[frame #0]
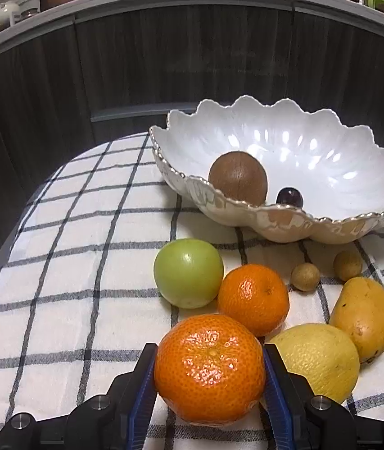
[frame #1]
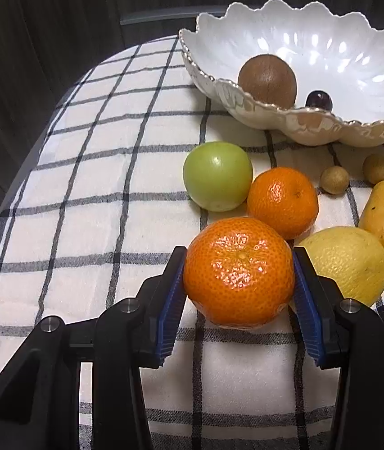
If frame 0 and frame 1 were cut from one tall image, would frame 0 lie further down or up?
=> Up.
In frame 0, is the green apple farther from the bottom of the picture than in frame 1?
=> No.
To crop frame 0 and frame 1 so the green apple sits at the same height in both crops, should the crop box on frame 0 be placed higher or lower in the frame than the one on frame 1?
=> Lower.
